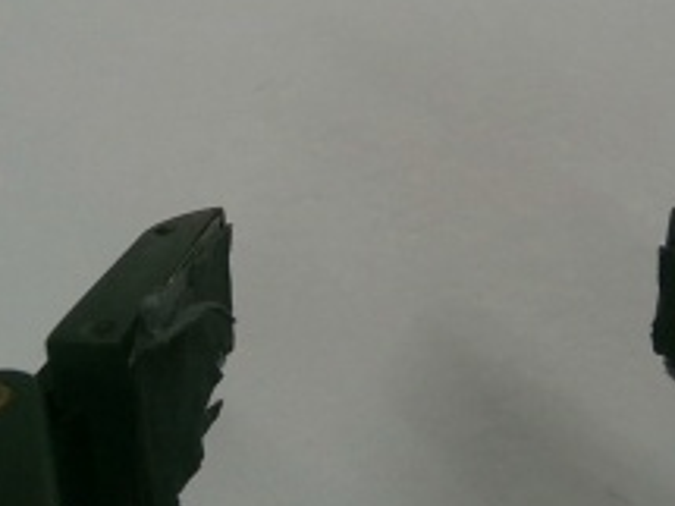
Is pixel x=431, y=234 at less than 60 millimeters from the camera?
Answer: Nope
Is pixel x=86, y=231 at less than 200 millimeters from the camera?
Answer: Yep
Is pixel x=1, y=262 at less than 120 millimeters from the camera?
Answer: Nope
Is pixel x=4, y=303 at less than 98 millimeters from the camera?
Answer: Nope
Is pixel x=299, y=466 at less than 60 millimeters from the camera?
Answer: Nope
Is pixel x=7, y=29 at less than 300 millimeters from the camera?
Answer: Yep
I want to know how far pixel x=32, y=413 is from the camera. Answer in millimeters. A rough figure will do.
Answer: Around 68 millimeters
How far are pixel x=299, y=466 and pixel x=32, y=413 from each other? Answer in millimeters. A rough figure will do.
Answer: Around 78 millimeters
